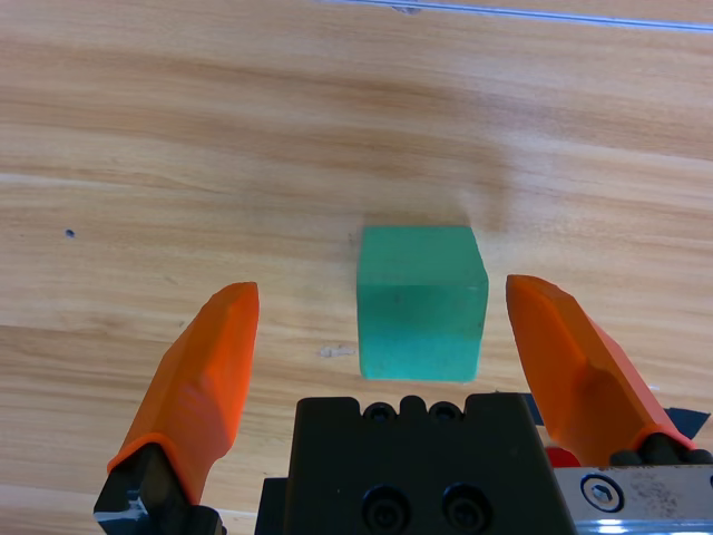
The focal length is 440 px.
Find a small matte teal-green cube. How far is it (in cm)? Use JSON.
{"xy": [421, 284], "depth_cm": 13.2}
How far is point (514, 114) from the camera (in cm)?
14.2
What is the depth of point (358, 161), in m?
0.154
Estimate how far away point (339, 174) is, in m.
0.157
